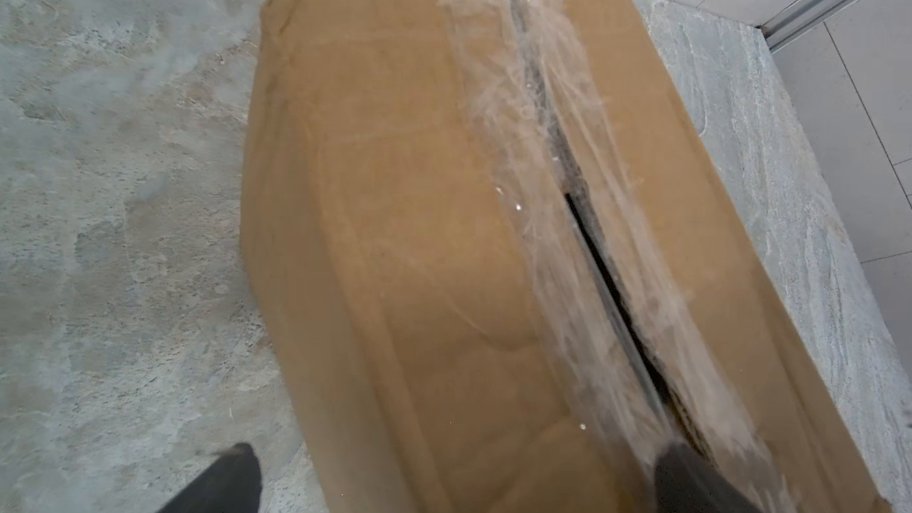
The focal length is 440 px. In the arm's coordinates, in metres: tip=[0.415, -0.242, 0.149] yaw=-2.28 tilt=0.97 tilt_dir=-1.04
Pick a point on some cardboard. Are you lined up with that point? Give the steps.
Cardboard: at (469, 480)
Where the gripper would land, going straight down: (451, 467)
Error right in the picture: about -0.004 m
Error up in the picture: about -0.001 m
Picture right, in the arm's axes = (cos(yaw), sin(yaw)) = (cos(-2.28), sin(-2.28)) = (-0.651, -0.759)
Picture up, in the arm's axes = (-sin(yaw), cos(yaw)) = (0.759, -0.651)
Move = error right * picture right + error up * picture up = -0.004 * (-0.651, -0.759) + (-0.001) * (0.759, -0.651) = (0.002, 0.004) m
Goal = tip + move = (0.415, -0.242) + (0.002, 0.004) = (0.417, -0.238) m
Distance to move = sqrt(0.002^2 + 0.004^2) = 0.004 m
Lined up (within 0.02 m)? 0.004 < 0.02, so yes
